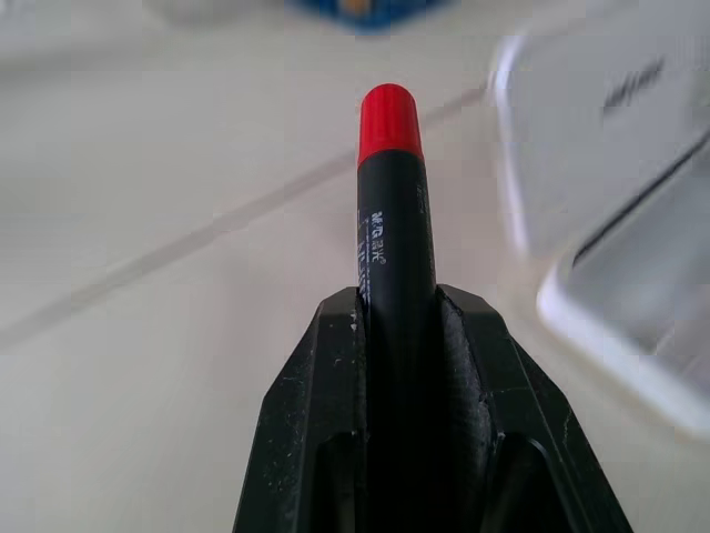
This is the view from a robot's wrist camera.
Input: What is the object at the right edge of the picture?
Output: It looks like a white, box-like container, out of focus, with dark lettering on its upper part.
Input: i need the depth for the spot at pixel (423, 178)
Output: around 10.7 cm
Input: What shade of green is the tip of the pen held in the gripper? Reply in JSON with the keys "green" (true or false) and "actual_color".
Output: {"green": false, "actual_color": "red"}
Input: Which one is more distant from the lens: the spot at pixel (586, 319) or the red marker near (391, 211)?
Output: the spot at pixel (586, 319)
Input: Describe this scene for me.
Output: A black gripper is holding a dark pen or marker upright, above a pale surface with a faint grey line across it. The background is blurry, with a white box-like object on one side and part of something blue at the top.
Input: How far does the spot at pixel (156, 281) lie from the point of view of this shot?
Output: around 22.0 cm
